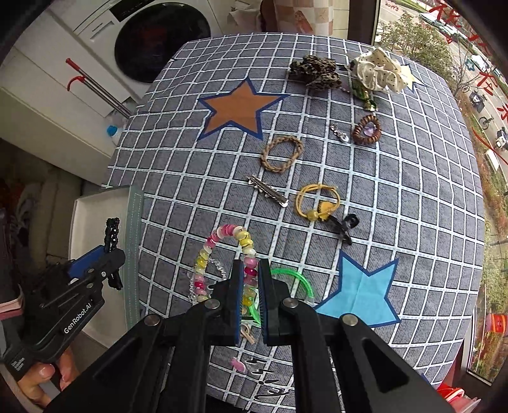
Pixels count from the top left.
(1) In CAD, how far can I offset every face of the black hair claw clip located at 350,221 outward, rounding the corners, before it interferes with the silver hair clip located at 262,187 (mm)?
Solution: 53 mm
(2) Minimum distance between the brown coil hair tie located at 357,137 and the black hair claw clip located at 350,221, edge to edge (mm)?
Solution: 108 mm
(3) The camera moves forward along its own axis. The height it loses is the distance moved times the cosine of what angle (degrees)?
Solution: 19°
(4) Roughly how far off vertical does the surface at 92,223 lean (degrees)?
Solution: 89°
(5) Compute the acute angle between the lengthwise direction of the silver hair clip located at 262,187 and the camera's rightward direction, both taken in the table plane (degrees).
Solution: 40°
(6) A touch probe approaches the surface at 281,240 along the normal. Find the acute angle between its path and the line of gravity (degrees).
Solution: 0°
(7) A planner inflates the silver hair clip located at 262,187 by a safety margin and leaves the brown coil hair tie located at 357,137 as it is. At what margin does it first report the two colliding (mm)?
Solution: 133 mm
